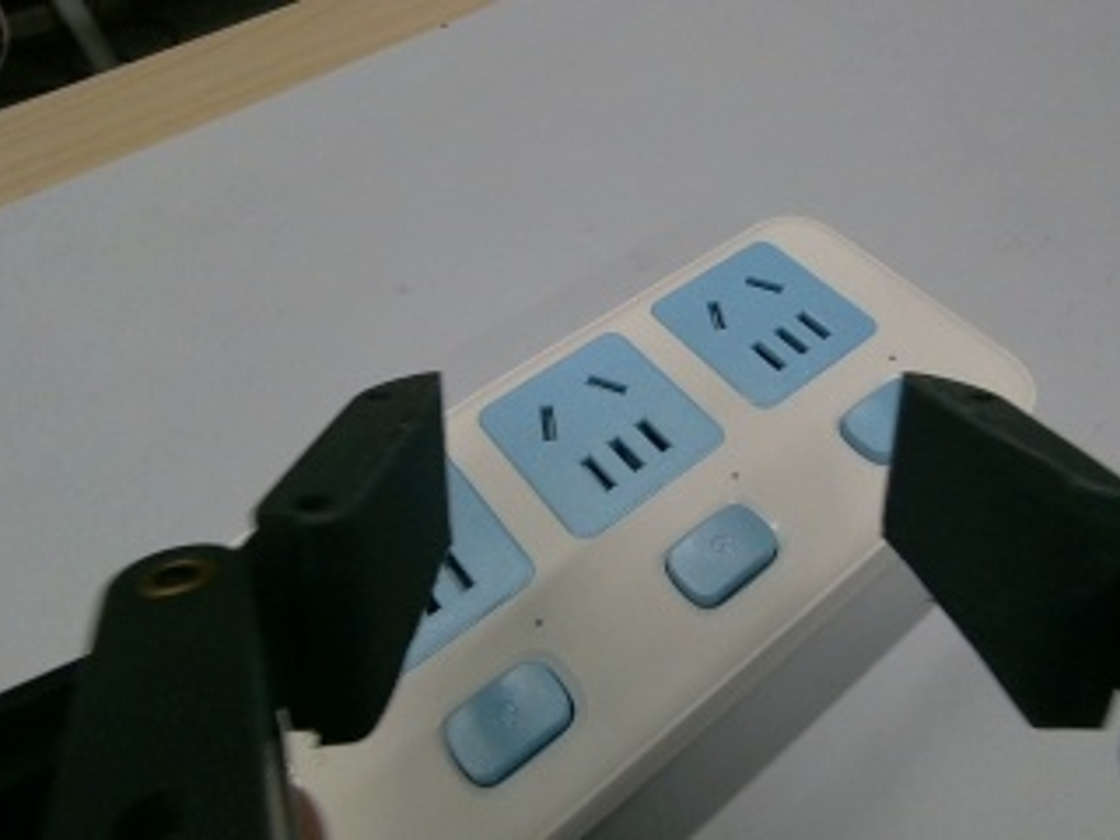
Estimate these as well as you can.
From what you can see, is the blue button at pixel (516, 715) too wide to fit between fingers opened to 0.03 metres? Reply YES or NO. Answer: NO
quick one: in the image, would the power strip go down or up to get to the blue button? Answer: Down
